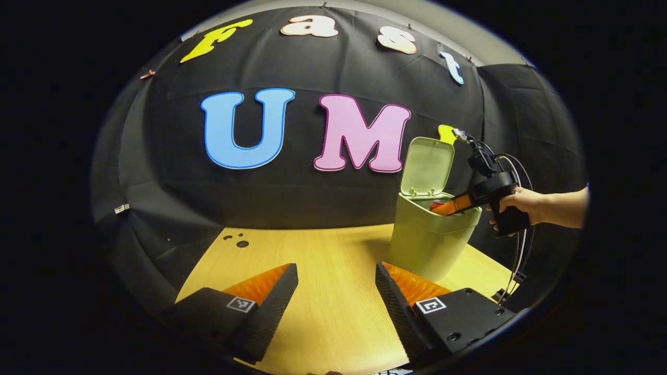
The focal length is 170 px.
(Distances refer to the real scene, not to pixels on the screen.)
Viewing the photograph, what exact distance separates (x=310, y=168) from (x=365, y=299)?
0.510m

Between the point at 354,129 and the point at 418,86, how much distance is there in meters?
0.391

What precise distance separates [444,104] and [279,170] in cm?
81.5

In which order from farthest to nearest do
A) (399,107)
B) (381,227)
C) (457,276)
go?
(381,227)
(399,107)
(457,276)

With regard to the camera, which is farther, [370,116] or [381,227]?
[381,227]

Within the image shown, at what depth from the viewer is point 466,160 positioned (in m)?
0.748

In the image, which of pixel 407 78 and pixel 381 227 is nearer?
pixel 407 78

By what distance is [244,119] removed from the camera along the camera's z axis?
0.429 metres

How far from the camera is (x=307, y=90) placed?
44.4 cm

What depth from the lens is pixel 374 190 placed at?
2.205 ft

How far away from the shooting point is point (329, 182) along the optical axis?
2.032 ft

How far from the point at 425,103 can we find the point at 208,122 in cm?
84.6

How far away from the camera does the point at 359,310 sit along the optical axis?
0.319 metres

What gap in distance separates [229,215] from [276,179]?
0.294 m

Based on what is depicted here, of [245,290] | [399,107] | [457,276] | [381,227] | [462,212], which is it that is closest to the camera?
[245,290]

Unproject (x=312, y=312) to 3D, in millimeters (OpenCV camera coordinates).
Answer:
(-57, 340, 309)

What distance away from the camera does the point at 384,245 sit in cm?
63.5

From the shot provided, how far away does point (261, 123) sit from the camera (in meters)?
0.450

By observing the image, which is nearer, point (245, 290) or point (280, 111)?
point (245, 290)

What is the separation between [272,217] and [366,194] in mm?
399

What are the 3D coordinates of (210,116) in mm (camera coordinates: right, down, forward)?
(-411, -281, 382)

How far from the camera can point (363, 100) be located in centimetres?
51.0

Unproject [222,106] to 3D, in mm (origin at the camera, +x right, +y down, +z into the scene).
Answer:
(-365, -312, 378)
